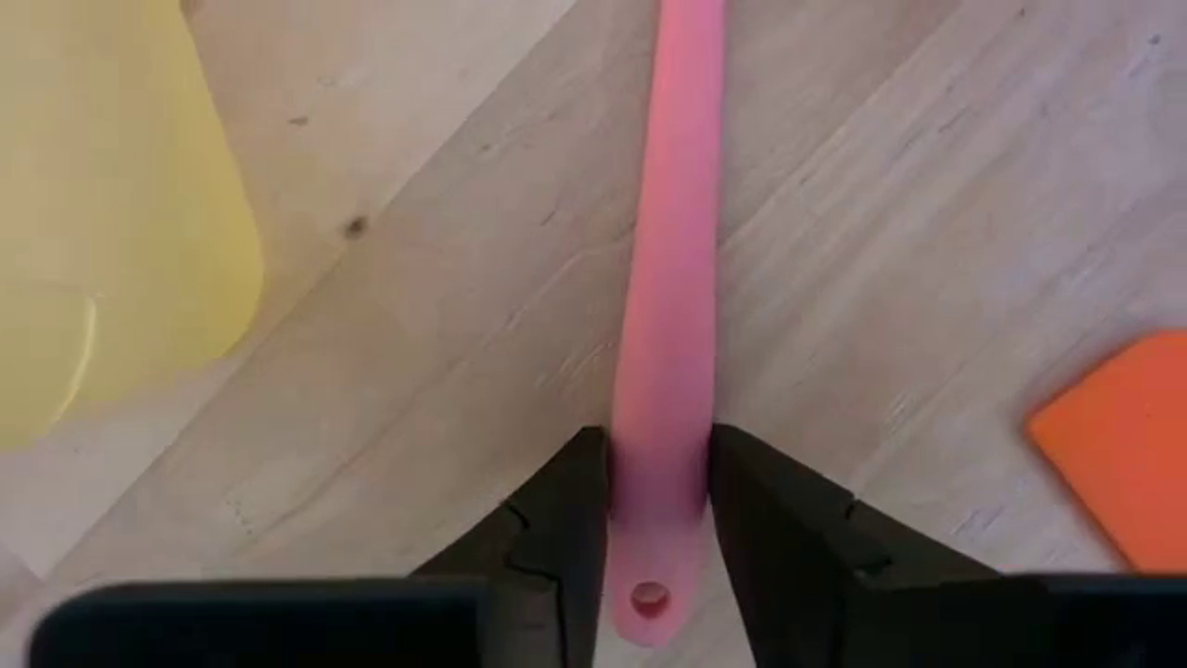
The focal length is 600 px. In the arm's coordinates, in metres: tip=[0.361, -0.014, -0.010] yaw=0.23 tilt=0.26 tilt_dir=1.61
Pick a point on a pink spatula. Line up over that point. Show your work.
Pink spatula: at (670, 334)
Spot straight below the gripper: (654, 444)
Gap right in the image ≈ 0.002 m
Gap up in the image ≈ 0.021 m
Image right, in the arm's axes = (cos(yaw), sin(yaw)) = (cos(0.23), sin(0.23)) = (0.974, 0.228)
Image up, in the arm's axes = (-sin(yaw), cos(yaw)) = (-0.228, 0.974)
Move = gap right * image right + gap up * image up = 0.002 * (0.974, 0.228) + 0.021 * (-0.228, 0.974) = (-0.003, 0.021) m
Goal = tip + move = (0.361, -0.014) + (-0.003, 0.021) = (0.358, 0.007) m
Length of the move = sqrt((-0.003)^2 + 0.021^2) = 0.021 m
Lined up before the move (within 0.02 m)? 0.021 >= 0.02, so no
